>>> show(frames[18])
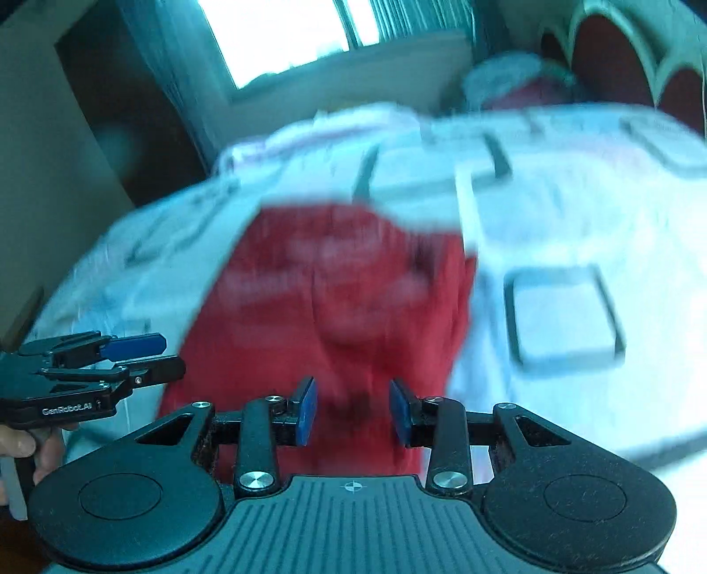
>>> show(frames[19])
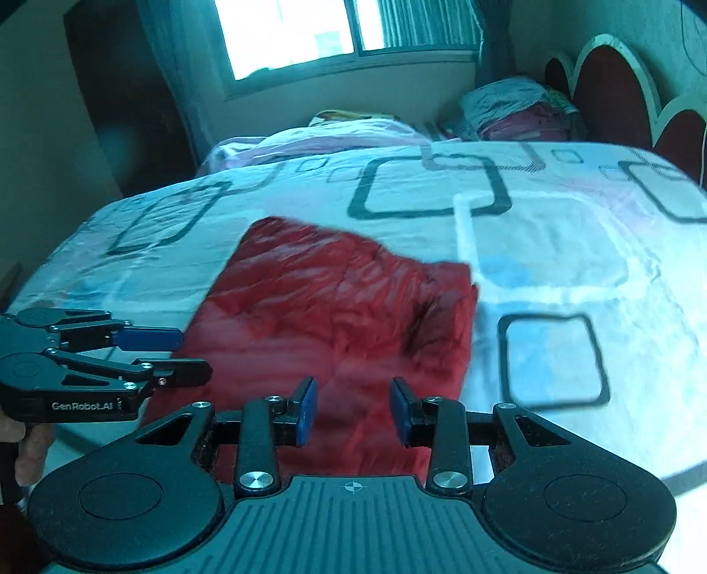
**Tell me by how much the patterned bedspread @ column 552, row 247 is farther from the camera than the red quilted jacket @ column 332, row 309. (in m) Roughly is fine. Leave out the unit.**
0.07

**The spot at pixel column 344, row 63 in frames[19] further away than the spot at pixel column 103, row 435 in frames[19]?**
yes

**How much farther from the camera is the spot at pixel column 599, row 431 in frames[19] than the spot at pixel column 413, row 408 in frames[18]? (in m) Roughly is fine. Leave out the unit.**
0.10

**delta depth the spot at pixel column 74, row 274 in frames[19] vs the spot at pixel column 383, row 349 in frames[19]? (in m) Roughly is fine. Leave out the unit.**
0.28

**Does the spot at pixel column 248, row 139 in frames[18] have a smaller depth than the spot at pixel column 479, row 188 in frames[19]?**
no

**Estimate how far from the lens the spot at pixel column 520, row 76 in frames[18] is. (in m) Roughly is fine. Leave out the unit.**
1.06

